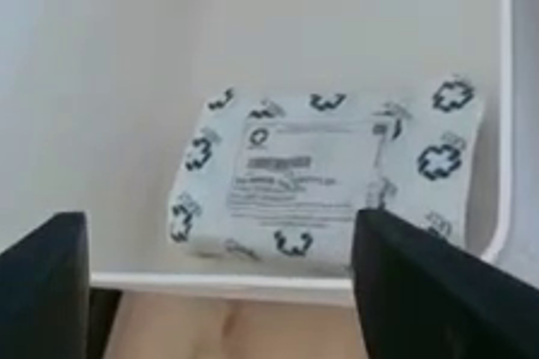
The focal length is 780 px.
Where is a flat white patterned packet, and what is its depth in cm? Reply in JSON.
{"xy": [318, 167], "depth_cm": 45.5}
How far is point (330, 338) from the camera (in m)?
0.48
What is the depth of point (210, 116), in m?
0.52
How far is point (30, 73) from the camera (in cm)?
47.3
